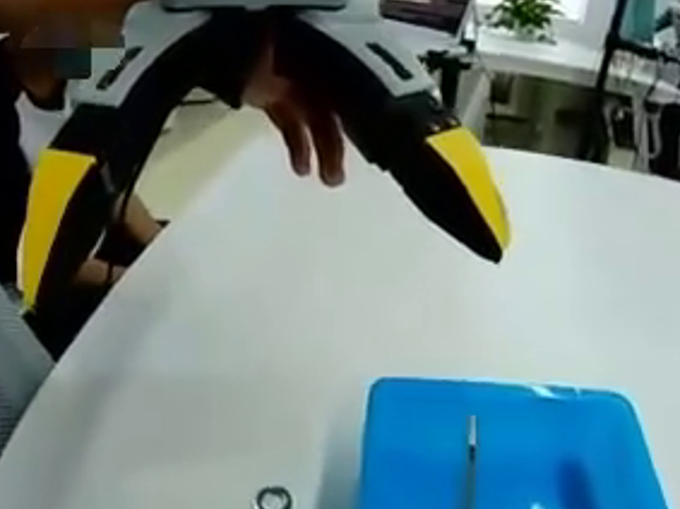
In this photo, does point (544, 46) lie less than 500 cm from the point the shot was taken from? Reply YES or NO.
YES

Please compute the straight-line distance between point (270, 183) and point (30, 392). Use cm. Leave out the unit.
33.6

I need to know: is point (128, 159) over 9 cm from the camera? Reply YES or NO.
YES

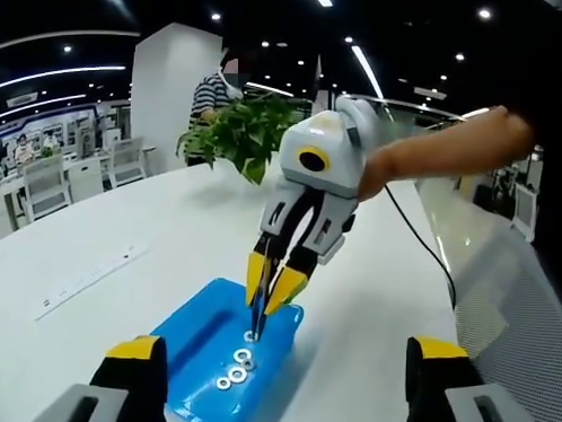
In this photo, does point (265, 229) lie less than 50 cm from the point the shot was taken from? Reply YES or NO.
YES

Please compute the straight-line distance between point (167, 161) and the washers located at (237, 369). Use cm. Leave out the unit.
311.7

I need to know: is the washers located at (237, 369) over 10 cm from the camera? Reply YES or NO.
YES

